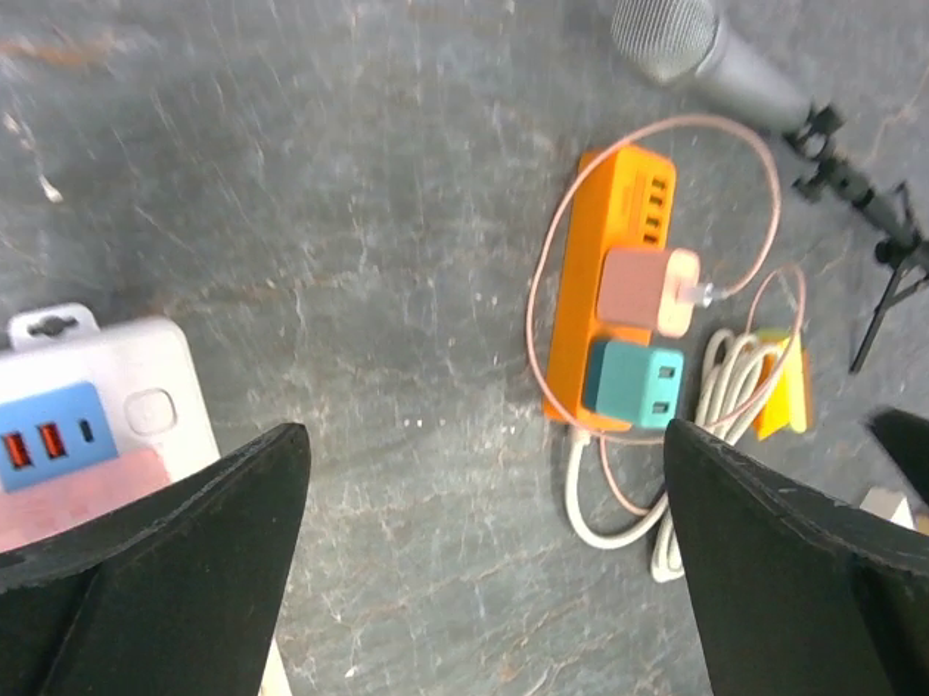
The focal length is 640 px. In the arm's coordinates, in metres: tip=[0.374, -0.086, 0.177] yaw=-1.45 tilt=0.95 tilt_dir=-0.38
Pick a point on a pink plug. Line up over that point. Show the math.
Pink plug: at (649, 279)
Where the gripper would land: (281, 370)
Gap right in the image ≈ 0.168 m
Gap up in the image ≈ 0.041 m
Image right, in the arm's axes = (cos(yaw), sin(yaw)) = (cos(-1.45), sin(-1.45)) = (0.121, -0.993)
Image up, in the arm's axes = (-sin(yaw), cos(yaw)) = (0.993, 0.121)
Move = gap right × image right + gap up × image up = 0.168 × (0.121, -0.993) + 0.041 × (0.993, 0.121) = (0.061, -0.162) m
New position = tip + move = (0.374, -0.086) + (0.061, -0.162) = (0.435, -0.248) m
Distance to move = √(0.061² + (-0.162)²) = 0.173 m
Lined up before moving (within 0.02 m)? 0.173 ≥ 0.02, so no
